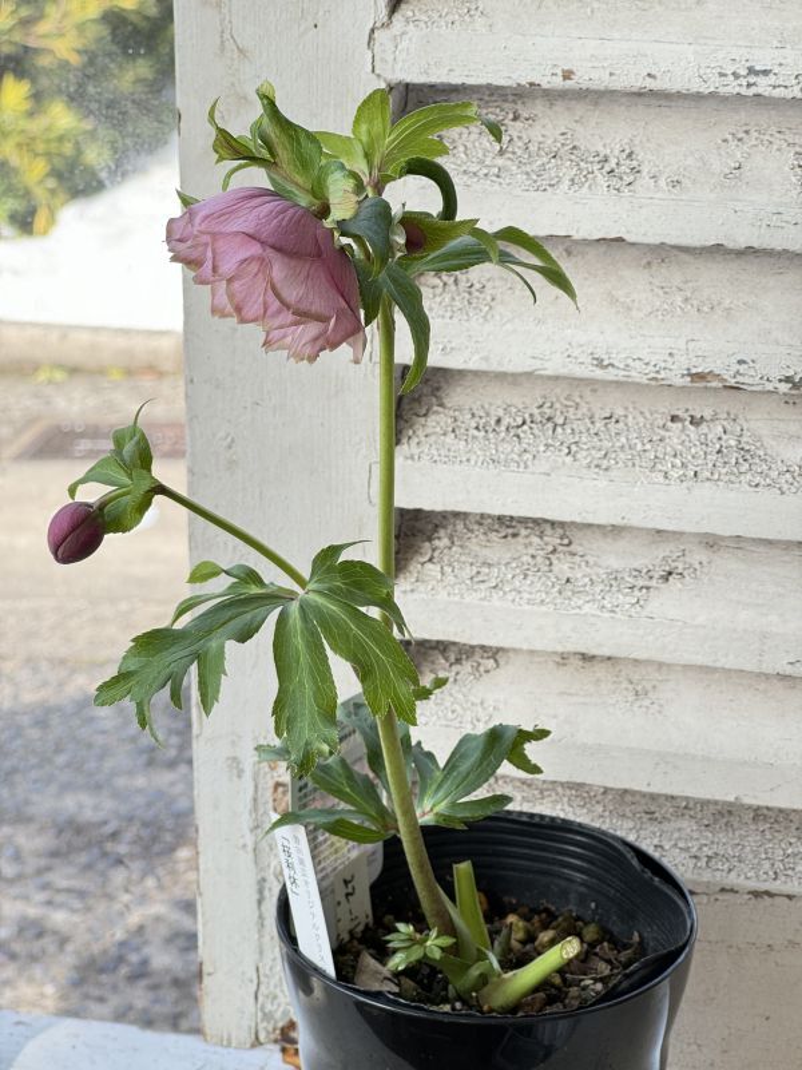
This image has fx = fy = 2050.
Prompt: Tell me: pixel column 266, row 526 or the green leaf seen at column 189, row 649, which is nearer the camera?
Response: The green leaf seen at column 189, row 649

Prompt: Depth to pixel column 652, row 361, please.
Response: Roughly 70.5cm

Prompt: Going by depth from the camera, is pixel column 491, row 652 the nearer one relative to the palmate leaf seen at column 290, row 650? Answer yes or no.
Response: No

